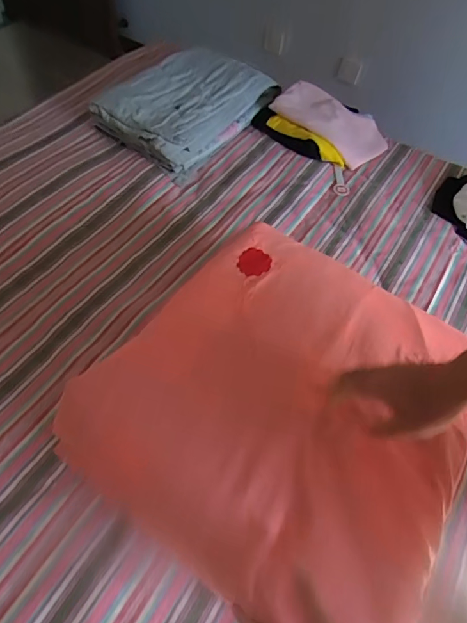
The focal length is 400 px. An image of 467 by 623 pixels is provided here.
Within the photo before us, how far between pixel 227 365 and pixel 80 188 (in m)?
0.713

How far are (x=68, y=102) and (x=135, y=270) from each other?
0.602 meters

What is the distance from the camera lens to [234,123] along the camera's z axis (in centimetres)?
112.1

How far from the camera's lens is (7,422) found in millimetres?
664

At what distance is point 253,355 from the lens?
22.30 inches

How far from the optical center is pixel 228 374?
53.6 cm

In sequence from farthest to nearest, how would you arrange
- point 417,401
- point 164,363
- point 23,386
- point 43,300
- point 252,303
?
point 43,300, point 23,386, point 252,303, point 164,363, point 417,401

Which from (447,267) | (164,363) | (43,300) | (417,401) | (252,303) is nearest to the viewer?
(417,401)

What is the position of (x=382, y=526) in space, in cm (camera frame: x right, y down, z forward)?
(16.7, 24.2, 45.0)

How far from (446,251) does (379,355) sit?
19.17 inches

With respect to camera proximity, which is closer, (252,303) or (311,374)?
(311,374)

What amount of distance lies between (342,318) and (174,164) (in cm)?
62.7

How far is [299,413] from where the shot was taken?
50.5cm

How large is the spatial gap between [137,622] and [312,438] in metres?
0.354

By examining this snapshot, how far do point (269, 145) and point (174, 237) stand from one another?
422 mm

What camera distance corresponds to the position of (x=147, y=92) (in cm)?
105.0

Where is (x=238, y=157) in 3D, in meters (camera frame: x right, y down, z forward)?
(0.015, -0.420, 1.099)

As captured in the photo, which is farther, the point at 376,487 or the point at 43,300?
the point at 43,300

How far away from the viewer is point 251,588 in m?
0.410

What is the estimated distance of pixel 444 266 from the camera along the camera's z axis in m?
0.913

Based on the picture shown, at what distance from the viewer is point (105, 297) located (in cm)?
83.6

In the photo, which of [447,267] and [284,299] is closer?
[284,299]

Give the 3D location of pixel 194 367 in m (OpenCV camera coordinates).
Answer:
(-0.053, 0.075, 0.537)
